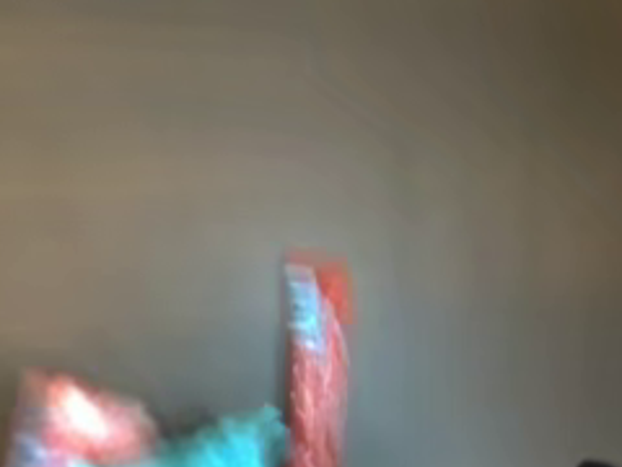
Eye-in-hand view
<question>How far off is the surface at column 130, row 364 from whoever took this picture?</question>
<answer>38.3 centimeters</answer>
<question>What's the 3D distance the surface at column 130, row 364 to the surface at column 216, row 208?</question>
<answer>9.0 centimeters</answer>
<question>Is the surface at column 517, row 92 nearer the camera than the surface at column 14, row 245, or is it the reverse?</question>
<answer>the surface at column 14, row 245</answer>
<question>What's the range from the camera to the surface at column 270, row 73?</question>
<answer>45.5 centimeters</answer>
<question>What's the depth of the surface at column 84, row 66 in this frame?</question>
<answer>39.1 centimeters</answer>
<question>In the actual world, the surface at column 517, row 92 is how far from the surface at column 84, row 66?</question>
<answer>29.1 centimeters</answer>
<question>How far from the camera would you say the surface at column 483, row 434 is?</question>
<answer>50.5 centimeters</answer>
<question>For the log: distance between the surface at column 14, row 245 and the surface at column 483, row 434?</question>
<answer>29.0 centimeters</answer>
